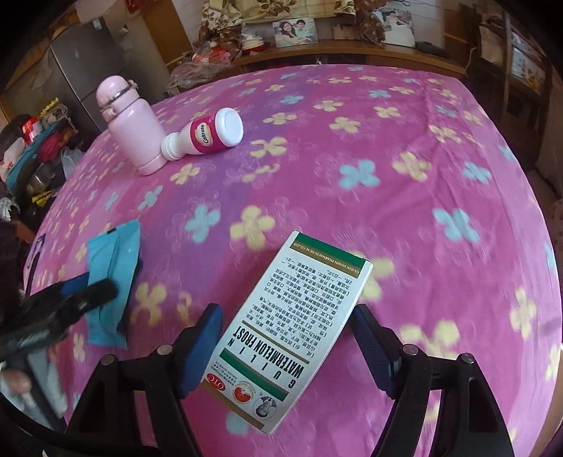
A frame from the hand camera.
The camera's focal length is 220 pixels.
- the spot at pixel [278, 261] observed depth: 11.9 centimeters
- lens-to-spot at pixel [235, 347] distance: 10.0 centimeters
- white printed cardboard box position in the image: [292, 334]
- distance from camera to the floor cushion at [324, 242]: No floor cushion in view
